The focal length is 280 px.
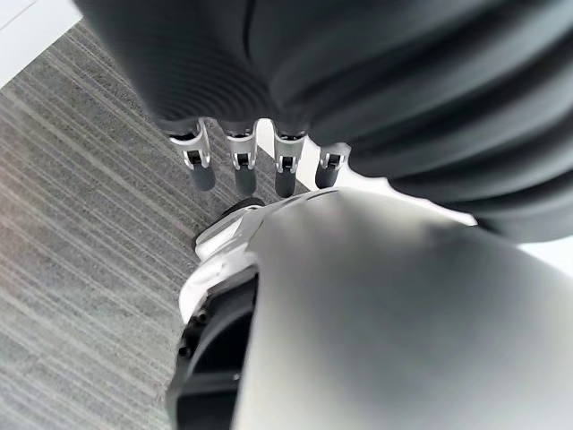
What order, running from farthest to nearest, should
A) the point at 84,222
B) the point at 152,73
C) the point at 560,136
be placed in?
1. the point at 84,222
2. the point at 152,73
3. the point at 560,136

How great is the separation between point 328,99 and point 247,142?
0.119 m

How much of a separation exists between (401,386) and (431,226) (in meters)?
0.052

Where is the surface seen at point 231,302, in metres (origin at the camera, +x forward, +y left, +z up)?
(0.120, 0.026, -0.031)

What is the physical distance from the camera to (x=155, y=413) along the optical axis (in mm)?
638

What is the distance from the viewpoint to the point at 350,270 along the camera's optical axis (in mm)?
86

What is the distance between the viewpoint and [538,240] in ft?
0.258

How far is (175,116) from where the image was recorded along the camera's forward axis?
0.094 m

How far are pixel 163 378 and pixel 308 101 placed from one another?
0.741m

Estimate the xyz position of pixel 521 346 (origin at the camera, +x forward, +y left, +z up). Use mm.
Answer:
(60, -49, -25)

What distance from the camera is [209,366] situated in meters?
0.102

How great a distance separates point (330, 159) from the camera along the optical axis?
180 mm

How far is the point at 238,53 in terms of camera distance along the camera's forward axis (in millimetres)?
64

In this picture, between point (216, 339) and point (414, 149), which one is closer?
point (414, 149)

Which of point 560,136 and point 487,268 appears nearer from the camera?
point 560,136

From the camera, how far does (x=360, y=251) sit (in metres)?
0.092

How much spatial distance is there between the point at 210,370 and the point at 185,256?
1.903ft

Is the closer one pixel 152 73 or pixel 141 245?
pixel 152 73

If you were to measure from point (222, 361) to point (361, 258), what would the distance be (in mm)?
64

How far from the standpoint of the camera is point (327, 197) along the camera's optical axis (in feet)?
0.414

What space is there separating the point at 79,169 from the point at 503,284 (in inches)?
29.00

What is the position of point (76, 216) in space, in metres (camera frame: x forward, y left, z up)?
(0.593, 0.455, 0.031)

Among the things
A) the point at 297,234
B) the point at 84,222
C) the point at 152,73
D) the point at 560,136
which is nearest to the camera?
the point at 560,136
